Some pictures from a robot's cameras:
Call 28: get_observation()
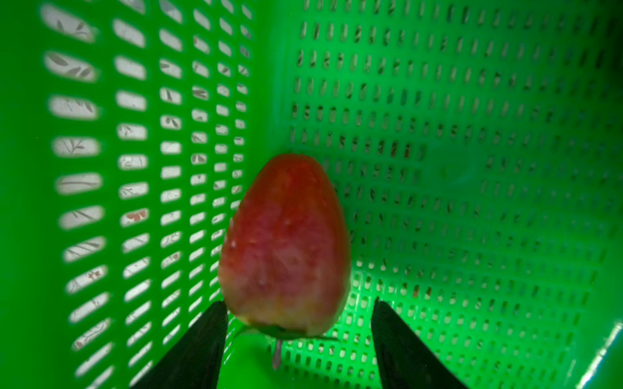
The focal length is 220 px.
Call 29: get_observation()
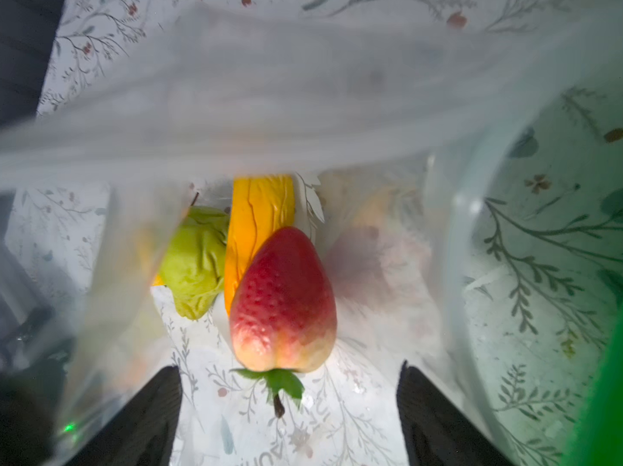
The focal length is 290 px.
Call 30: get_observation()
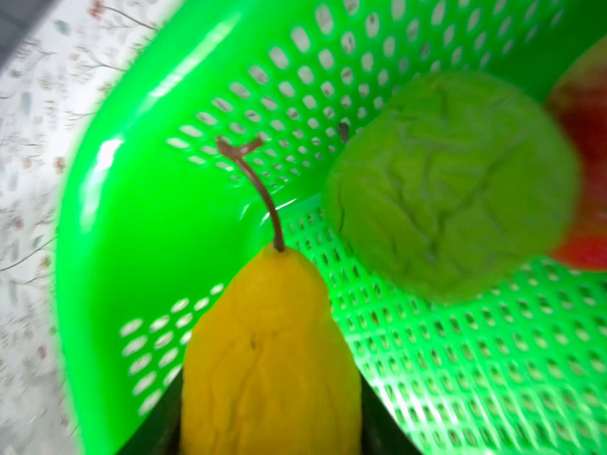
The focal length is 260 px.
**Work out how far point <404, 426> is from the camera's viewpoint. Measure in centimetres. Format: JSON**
{"result_cm": 6.8}

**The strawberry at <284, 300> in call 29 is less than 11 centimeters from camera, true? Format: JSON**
{"result": false}

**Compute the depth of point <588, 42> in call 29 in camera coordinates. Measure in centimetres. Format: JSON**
{"result_cm": 16.0}

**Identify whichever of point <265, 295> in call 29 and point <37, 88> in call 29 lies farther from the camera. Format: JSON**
{"result": "point <37, 88> in call 29"}

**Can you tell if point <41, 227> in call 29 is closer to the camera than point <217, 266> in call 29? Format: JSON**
{"result": false}

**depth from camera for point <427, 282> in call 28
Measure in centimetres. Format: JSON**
{"result_cm": 12.3}

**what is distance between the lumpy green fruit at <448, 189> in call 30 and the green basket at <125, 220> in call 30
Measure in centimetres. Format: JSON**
{"result_cm": 10.9}

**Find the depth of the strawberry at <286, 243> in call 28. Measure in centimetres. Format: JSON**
{"result_cm": 9.1}

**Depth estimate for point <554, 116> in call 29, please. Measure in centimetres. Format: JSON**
{"result_cm": 16.6}

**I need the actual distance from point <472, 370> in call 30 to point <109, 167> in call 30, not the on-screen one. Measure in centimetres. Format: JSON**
{"result_cm": 17.3}

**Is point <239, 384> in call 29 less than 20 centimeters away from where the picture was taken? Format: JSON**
{"result": false}

